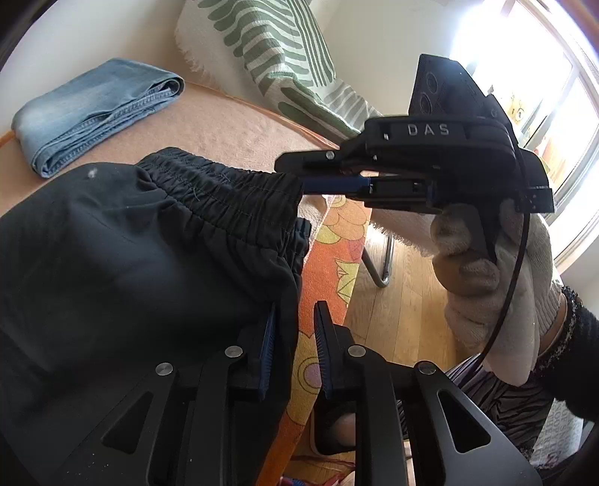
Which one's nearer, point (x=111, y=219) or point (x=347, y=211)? point (x=111, y=219)
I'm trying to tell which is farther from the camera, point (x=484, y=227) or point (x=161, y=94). point (x=161, y=94)
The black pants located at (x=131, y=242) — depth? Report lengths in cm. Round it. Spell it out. eleven centimetres
